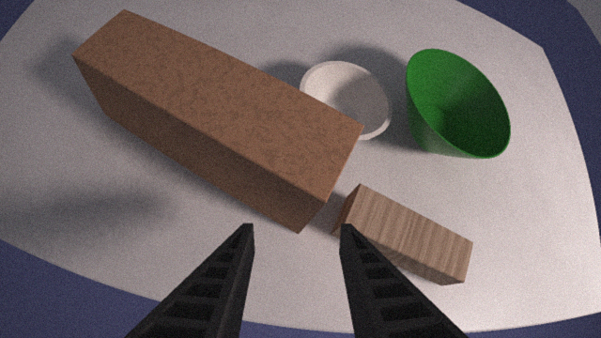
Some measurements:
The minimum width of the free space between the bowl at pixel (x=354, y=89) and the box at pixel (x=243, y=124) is 0.5 in.
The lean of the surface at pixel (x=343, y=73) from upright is 24°.
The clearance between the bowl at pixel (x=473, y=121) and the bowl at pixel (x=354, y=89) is 0.5 in.
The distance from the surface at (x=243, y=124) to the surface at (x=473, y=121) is 9.7 in.
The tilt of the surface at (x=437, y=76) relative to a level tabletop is 61°.
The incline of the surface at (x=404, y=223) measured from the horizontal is 0°.
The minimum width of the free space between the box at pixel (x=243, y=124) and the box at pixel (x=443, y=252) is 0.8 in.
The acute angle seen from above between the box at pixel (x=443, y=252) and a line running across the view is 25°.
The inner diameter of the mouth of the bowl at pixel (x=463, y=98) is 4.7 in.
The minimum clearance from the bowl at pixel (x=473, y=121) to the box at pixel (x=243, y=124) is 2.7 in.
